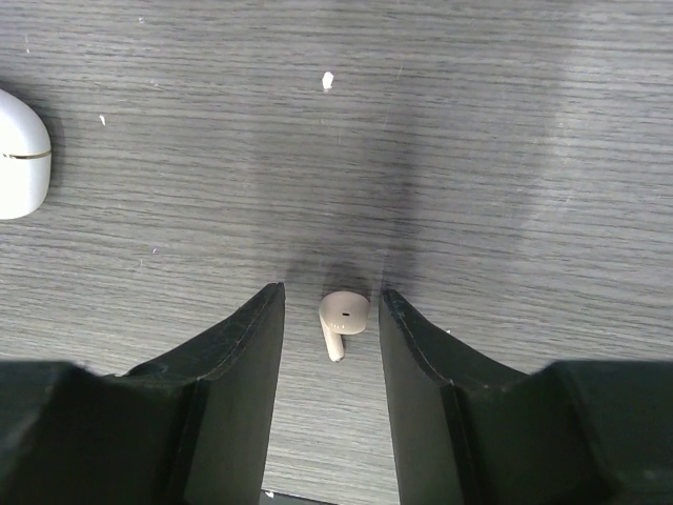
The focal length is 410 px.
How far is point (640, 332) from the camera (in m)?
0.141
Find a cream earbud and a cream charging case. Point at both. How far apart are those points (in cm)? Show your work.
Cream earbud: at (344, 309), depth ≈ 15.0 cm
Cream charging case: at (24, 137), depth ≈ 13.2 cm
Difference across the image ≈ 11.9 cm
Depth difference = 15.0 - 13.2 = 1.8 cm
Straight-line distance = √(difference across the image² + depth difference²) = √(11.9² + 1.8²) = 12.0 cm
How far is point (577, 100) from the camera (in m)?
0.117
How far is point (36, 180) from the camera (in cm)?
14.0
